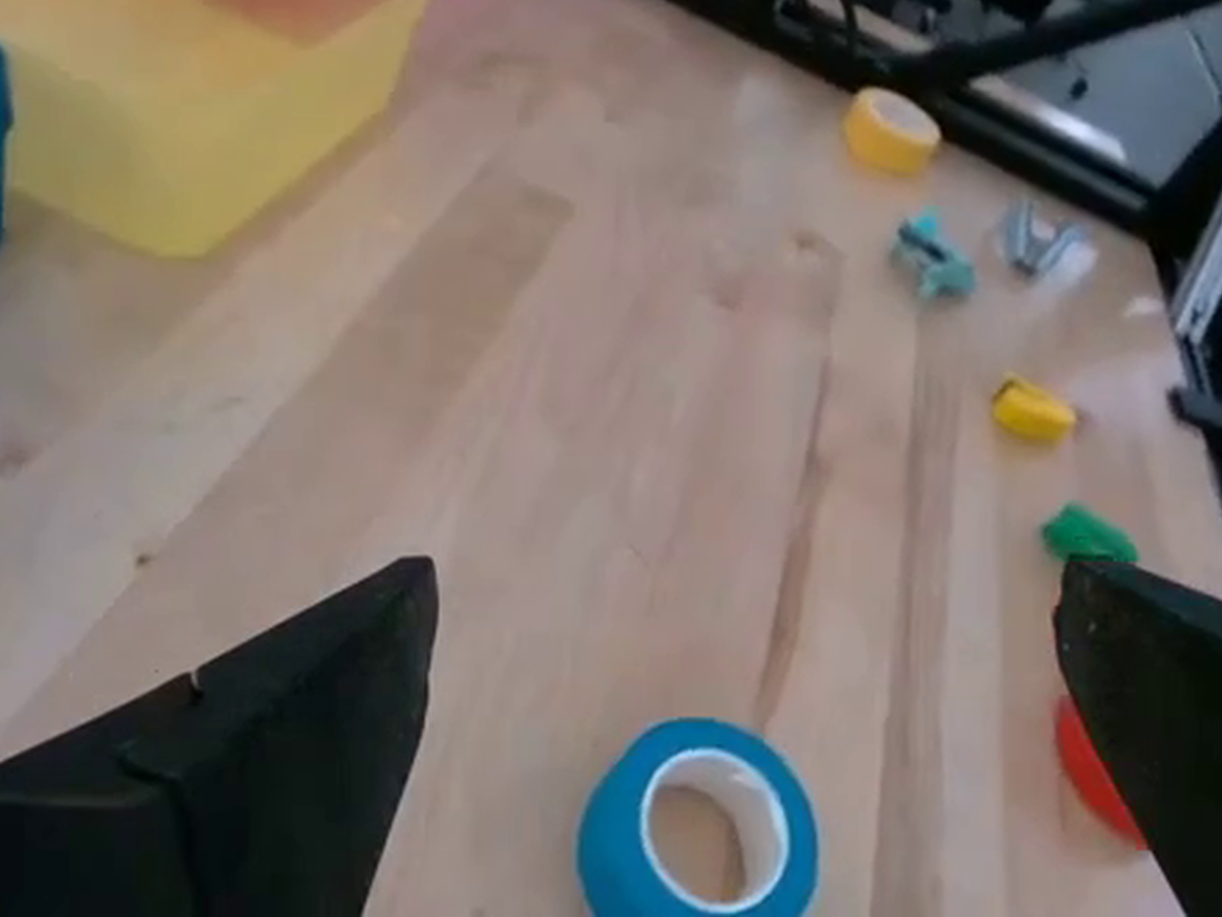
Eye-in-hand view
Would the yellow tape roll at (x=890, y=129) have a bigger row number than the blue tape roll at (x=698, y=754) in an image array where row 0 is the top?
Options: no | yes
no
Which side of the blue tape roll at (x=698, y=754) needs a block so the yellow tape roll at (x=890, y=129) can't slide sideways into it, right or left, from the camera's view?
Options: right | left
right
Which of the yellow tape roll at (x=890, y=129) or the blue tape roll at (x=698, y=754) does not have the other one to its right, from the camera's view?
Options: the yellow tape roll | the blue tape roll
the yellow tape roll
